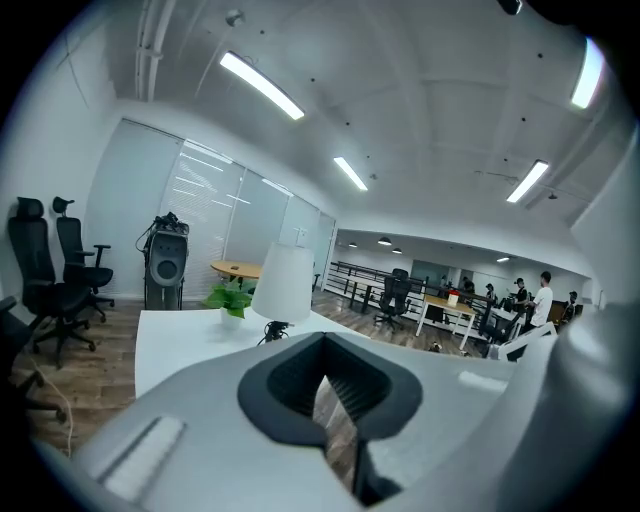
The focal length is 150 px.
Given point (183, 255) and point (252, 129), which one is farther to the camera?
point (252, 129)

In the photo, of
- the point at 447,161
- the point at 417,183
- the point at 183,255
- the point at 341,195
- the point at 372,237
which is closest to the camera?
the point at 183,255

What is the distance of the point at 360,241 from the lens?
516.0cm

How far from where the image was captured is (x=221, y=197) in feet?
6.53

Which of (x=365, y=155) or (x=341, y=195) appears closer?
(x=365, y=155)

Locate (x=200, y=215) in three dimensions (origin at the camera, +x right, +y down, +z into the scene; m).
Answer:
(-1.746, -0.610, 1.805)

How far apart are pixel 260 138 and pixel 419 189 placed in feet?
12.21

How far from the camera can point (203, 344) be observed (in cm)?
38.0

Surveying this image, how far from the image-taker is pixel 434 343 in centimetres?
190.7

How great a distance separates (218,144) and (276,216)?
1.62 meters

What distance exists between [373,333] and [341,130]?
3.64 meters

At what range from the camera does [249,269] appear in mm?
1986

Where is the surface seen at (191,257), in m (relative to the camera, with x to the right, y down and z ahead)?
(-1.882, 0.000, 1.799)

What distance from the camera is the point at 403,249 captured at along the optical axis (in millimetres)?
4518

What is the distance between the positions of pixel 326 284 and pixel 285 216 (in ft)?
8.47

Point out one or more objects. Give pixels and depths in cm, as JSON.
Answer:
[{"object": "lamp", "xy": [283, 283], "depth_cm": 32.6}]

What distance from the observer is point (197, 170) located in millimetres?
1617

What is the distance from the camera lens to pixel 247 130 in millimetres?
1965
